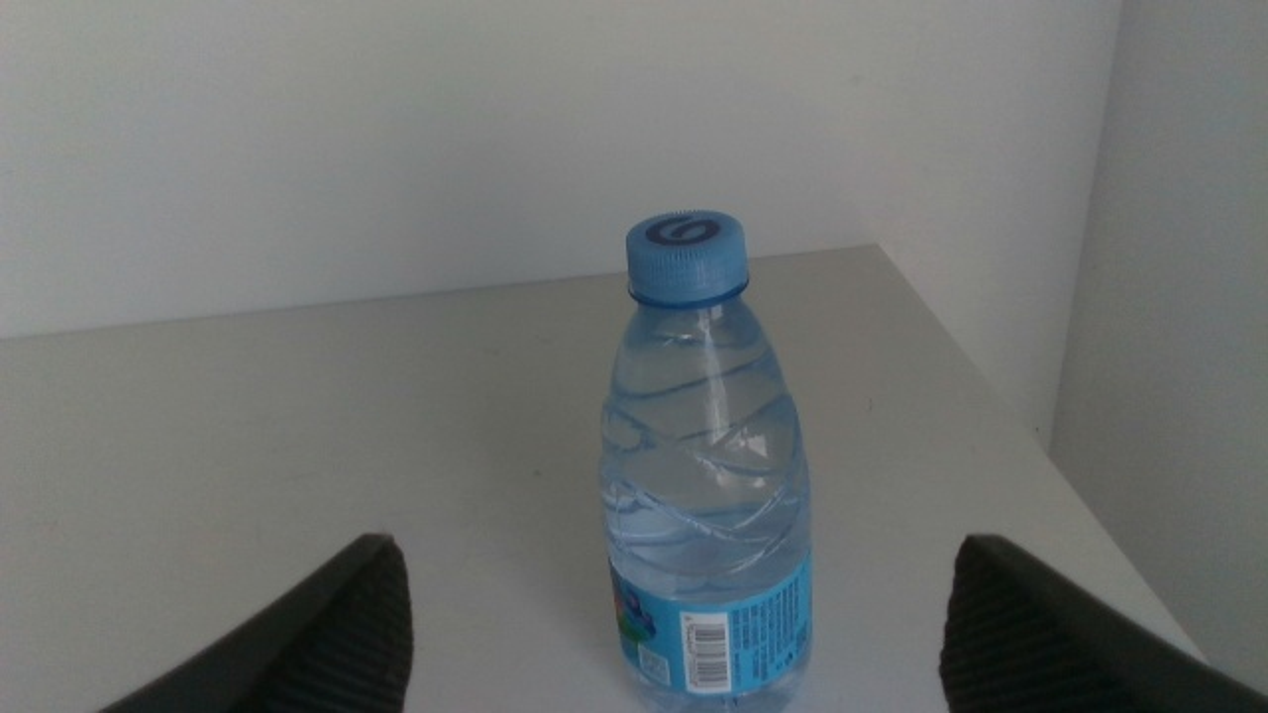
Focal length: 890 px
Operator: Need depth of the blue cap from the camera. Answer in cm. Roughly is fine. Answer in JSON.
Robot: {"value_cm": 23}
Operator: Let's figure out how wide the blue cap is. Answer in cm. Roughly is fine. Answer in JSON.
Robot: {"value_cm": 3}
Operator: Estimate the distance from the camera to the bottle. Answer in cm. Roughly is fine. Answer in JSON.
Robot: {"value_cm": 24}
